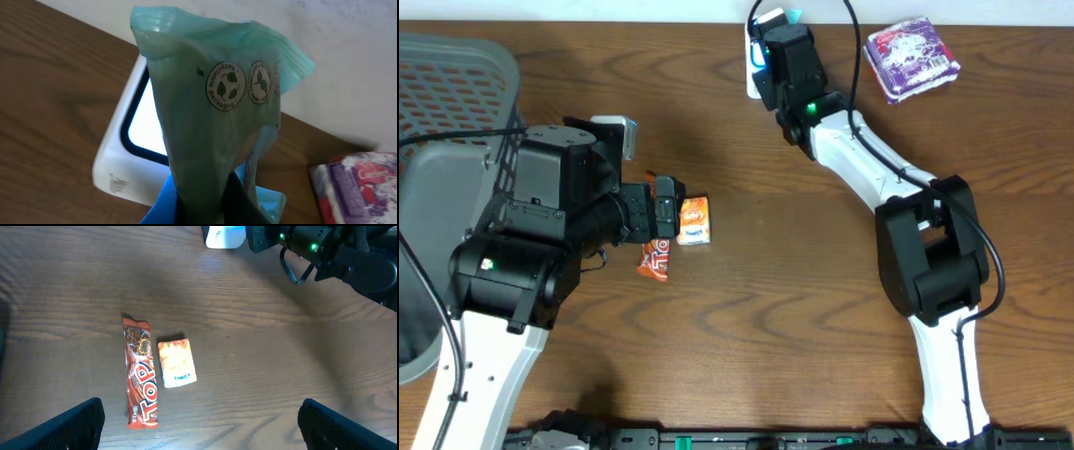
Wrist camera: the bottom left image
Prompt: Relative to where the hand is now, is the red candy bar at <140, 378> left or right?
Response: left

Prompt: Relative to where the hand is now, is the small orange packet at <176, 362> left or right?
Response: left

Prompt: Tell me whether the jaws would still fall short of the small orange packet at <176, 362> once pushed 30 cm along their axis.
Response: no

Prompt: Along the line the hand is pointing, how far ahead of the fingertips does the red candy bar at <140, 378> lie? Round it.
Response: 19 cm

